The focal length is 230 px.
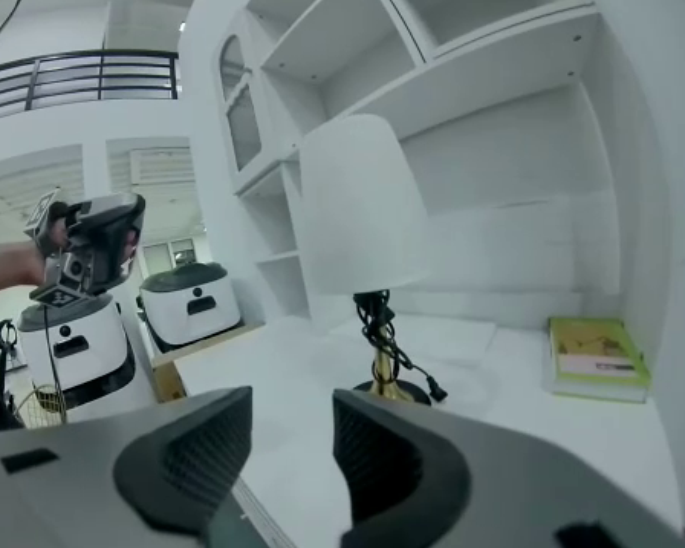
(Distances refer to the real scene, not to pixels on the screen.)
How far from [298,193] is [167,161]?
9.348 ft

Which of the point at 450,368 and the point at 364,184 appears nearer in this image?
the point at 364,184

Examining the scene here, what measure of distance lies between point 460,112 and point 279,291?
0.79 meters

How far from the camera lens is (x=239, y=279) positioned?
1452mm

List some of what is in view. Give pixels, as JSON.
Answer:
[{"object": "black cord", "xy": [384, 335]}, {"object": "green book", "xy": [598, 357]}]

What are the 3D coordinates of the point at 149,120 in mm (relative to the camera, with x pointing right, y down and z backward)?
(-1740, -1484, -1469)

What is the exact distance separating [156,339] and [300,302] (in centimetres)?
87.1

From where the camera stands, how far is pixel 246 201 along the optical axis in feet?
2.49

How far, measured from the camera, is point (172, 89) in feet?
5.68

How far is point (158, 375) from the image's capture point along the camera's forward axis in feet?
2.33

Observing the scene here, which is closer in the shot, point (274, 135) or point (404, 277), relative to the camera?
point (404, 277)

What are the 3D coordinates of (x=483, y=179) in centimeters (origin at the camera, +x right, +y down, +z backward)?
(33.8, -21.9, -49.9)

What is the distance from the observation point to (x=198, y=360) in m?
0.56

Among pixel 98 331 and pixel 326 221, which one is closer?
pixel 326 221

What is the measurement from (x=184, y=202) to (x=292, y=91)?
3721mm

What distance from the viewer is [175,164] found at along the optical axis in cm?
236.3

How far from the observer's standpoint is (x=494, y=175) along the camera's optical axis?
18.90 inches

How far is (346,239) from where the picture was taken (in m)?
0.21
